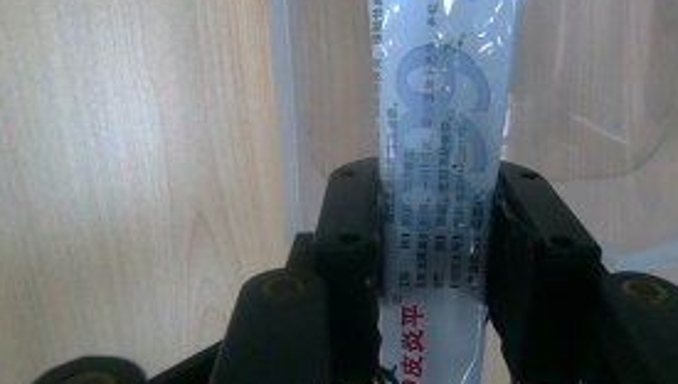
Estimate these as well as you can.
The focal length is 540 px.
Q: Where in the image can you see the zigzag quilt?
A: Not found.
Q: In this picture, how far from the camera is point <339, 151> (m)? Leave out the unit.
A: 0.242
Q: camera to point <18, 217> distance pls
Use m. Leave out the unit.
A: 0.243
Q: Find the distance between point <302, 188> and the white tube at <437, 134>. Use m. Leave out the unit.
A: 0.165
